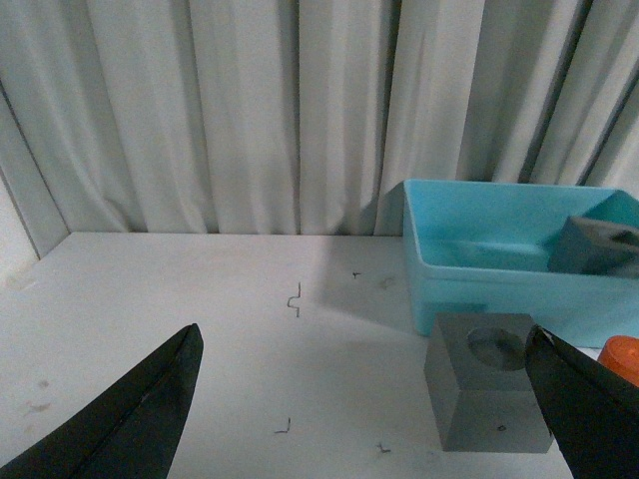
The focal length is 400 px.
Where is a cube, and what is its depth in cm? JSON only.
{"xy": [486, 411], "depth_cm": 31.2}
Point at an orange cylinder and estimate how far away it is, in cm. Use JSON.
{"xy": [620, 353], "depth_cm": 33.0}
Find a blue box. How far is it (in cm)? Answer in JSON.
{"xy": [480, 239], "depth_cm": 62.9}
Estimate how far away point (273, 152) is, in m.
0.58
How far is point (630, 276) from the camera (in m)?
0.46
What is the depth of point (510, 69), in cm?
52.2
